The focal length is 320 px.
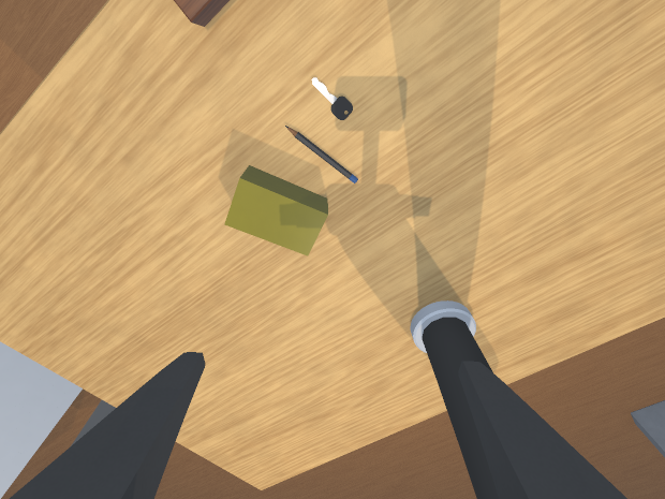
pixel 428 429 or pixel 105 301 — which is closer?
pixel 105 301

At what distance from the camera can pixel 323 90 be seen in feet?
1.050

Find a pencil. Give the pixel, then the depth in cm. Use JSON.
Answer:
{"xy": [323, 155], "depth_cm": 34.7}

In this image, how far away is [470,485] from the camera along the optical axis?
2.265 metres

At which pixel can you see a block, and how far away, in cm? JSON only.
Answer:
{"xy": [277, 210], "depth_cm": 33.3}

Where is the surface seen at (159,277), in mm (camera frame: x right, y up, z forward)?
(-230, -37, 426)

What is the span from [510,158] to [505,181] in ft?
0.089

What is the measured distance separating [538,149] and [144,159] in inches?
17.02

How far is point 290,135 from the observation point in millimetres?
342

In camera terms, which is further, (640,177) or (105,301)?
(105,301)

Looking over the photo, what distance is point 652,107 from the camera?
339 millimetres

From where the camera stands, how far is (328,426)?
597 mm

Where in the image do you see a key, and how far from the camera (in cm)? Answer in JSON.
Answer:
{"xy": [337, 103], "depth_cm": 32.6}

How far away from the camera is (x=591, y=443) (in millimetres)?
2042

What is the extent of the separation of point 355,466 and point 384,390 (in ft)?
6.401

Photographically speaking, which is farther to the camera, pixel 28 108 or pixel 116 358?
pixel 116 358

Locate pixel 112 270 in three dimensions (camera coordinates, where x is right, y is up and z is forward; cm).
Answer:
(-28.8, -2.8, 41.9)

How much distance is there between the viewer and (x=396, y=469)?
2.138 m

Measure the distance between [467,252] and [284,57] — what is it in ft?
1.016

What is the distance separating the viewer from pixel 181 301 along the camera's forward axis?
0.446 metres
